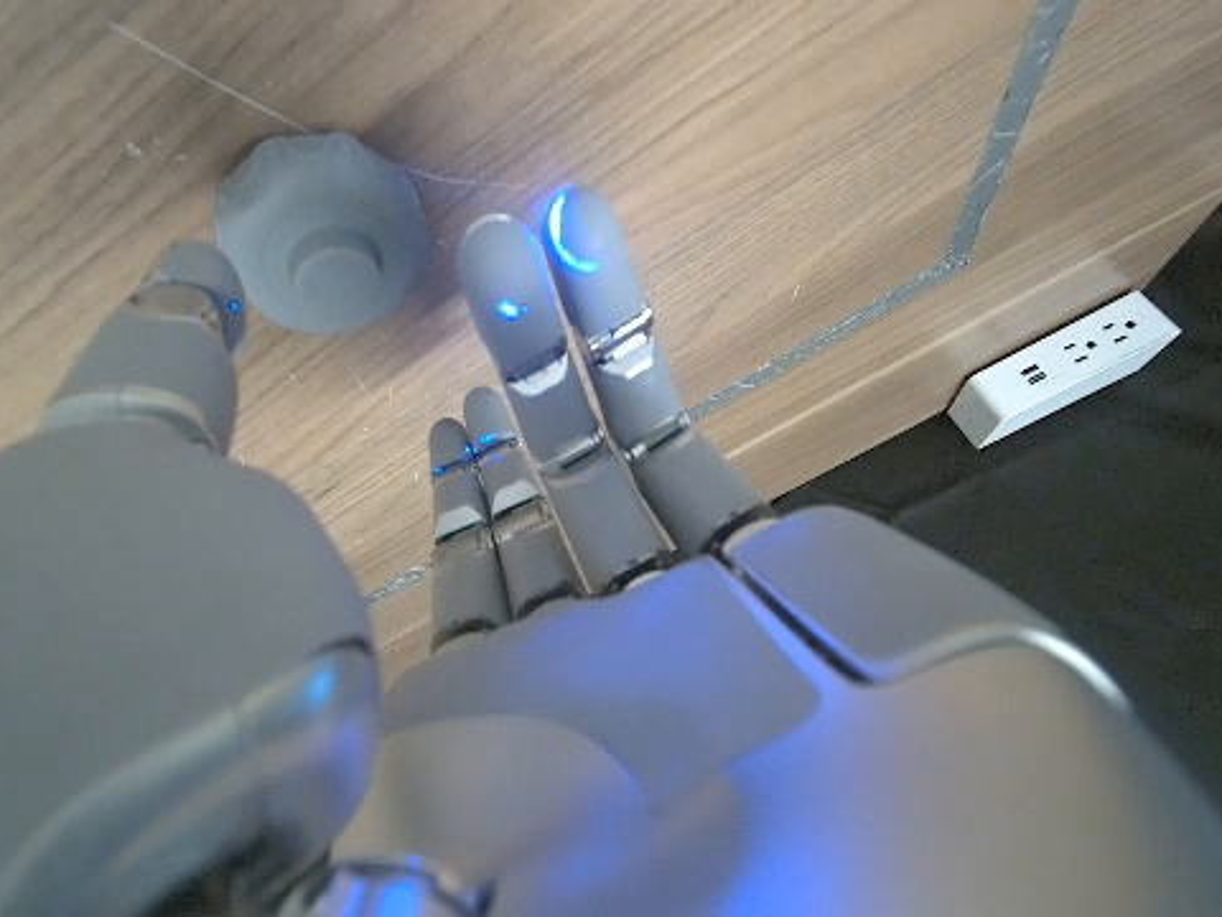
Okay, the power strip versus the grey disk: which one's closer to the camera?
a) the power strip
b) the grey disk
b) the grey disk
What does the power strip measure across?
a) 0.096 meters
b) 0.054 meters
b) 0.054 meters
